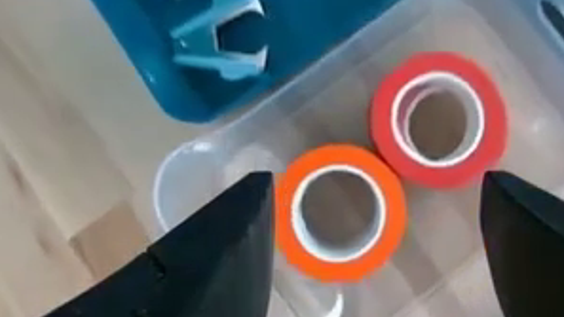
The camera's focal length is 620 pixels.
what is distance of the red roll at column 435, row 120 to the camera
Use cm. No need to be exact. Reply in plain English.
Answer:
In camera coordinates, the red roll at column 435, row 120 has a depth of 29 cm.
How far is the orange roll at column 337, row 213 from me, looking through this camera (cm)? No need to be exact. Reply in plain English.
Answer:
The orange roll at column 337, row 213 sits 31 cm from the camera.
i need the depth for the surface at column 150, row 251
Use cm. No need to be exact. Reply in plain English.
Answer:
From the viewpoint of this photo, the surface at column 150, row 251 is 8 cm away.
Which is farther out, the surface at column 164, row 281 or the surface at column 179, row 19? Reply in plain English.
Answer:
Between the surface at column 164, row 281 and the surface at column 179, row 19, the more distant from the lens is the surface at column 179, row 19.
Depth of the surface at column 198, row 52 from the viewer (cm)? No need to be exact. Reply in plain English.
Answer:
Along the camera's viewing axis, the surface at column 198, row 52 is 32 cm out.
